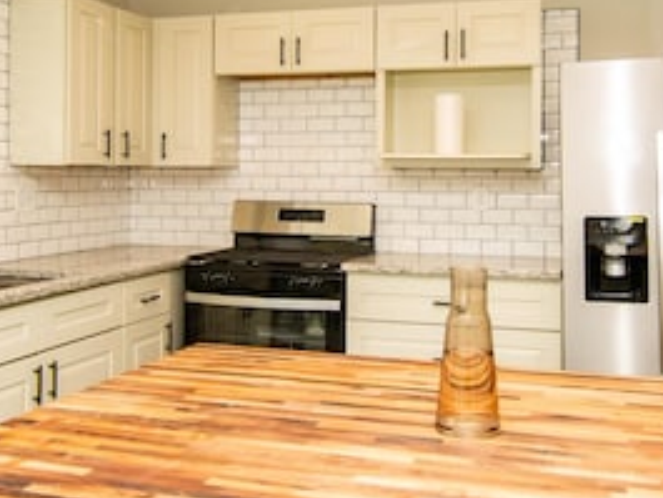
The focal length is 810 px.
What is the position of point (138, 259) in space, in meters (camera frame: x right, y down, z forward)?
(-0.90, 0.04, 3.89)

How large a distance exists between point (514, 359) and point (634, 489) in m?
2.41

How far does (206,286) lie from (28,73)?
124 centimetres

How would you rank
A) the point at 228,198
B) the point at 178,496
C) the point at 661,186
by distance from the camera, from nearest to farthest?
the point at 178,496 → the point at 661,186 → the point at 228,198

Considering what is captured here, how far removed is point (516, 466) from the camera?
117cm

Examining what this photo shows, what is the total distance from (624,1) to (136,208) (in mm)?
2846

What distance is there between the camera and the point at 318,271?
366cm

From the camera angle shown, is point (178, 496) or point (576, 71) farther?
point (576, 71)

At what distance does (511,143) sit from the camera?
3.92m

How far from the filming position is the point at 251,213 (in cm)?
438

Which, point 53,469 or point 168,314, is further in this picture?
point 168,314

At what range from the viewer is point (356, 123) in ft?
13.9

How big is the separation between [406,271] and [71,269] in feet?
4.69

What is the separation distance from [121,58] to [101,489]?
10.6ft

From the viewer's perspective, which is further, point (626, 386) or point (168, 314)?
point (168, 314)

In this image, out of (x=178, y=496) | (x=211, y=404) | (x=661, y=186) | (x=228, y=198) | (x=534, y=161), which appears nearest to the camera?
(x=178, y=496)

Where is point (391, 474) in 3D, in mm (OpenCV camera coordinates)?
(87, 311, 1155)

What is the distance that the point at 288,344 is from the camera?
3.73m

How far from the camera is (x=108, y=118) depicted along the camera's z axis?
392cm

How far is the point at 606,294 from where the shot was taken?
3.12m

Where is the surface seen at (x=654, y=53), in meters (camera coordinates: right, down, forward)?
(1.53, -0.92, 3.66)

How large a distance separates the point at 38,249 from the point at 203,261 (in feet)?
2.56

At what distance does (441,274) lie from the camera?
3494 millimetres
